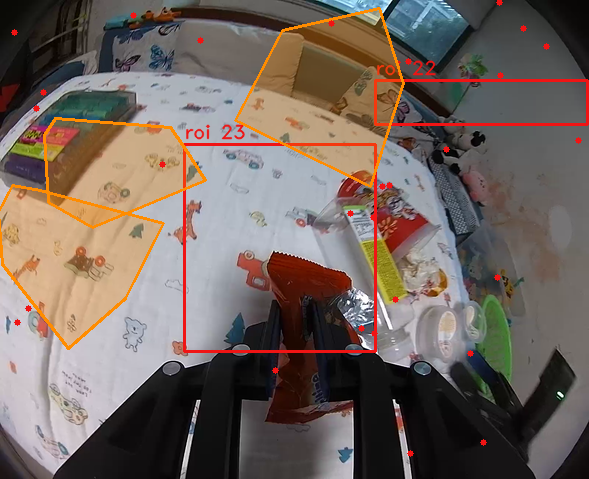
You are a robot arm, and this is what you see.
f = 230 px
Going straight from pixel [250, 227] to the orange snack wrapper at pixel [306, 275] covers 12.0 centimetres.
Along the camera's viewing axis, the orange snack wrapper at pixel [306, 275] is 12.3 centimetres out.
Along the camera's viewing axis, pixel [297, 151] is 31.4 centimetres out.
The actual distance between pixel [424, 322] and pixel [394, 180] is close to 26.6 centimetres.
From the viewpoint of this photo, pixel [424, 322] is 24.6 centimetres away.
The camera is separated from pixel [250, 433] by 13.6 centimetres.
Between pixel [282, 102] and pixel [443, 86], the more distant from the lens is pixel [443, 86].
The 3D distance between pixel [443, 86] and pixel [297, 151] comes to 195.9 centimetres.
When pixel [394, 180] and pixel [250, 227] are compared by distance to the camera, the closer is pixel [250, 227].
